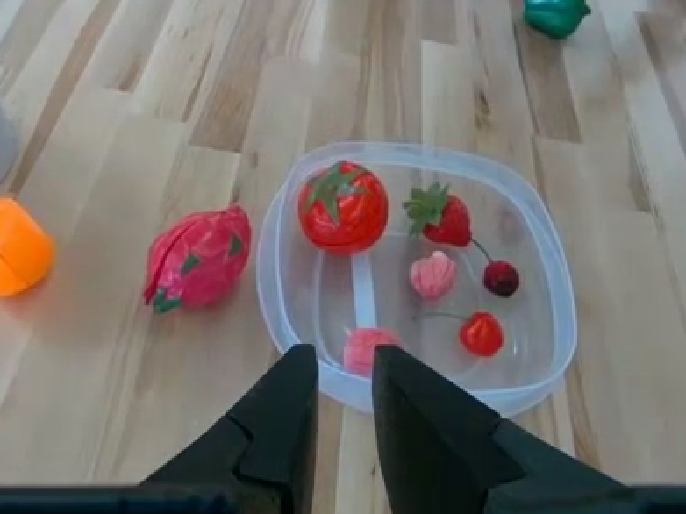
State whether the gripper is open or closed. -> Partly open
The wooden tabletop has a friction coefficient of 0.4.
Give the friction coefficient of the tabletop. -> 0.4
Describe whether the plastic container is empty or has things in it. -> The container has several toy fruits and other small items in it.
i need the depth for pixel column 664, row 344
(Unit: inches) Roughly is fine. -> It's 15 in away.
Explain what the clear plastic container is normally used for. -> It is normally used for storing food.
